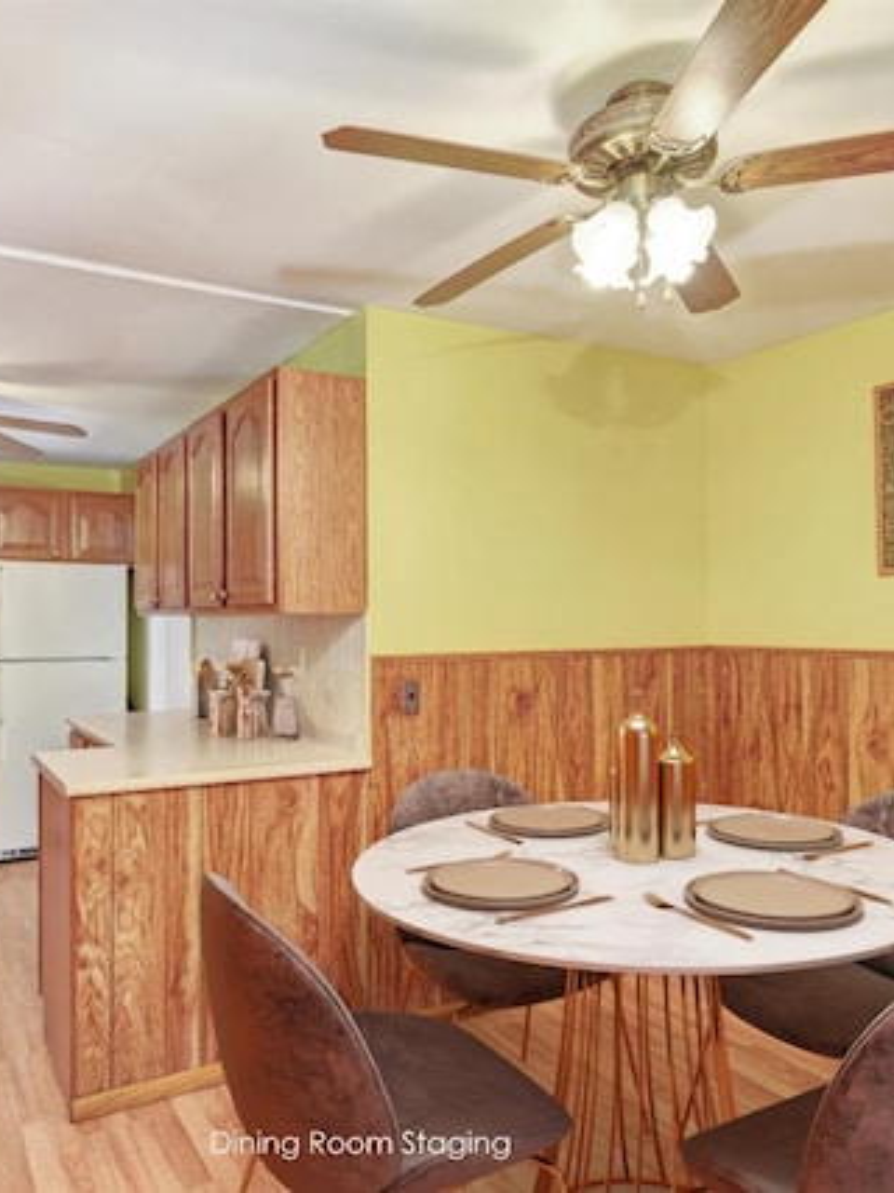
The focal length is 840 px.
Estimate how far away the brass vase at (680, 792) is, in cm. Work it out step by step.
Endpoints: (676, 740), (679, 860)
Physical size: about 25.6 cm
Size in pixels = sqrt((679 - 676)^2 + (860 - 740)^2) = 120 px
Distance = focal length * physical size / size in pixels = 840 * 25.6 / 120 = 179.2 cm
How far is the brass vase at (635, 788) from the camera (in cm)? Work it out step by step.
Endpoints: (636, 713), (636, 864)
Physical size: about 31.8 cm
Size in pixels = 864 - 713 = 151 px
Distance = focal length * physical size / size in pixels = 840 * 31.8 / 151 = 176.9 cm
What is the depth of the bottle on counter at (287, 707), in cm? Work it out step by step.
Endpoints: (286, 668), (285, 738)
Physical size: about 26.0 cm
Size in pixels = sqrt((286 - 285)^2 + (738 - 668)^2) = 70 px
Distance = focal length * physical size / size in pixels = 840 * 26.0 / 70 = 312.0 cm
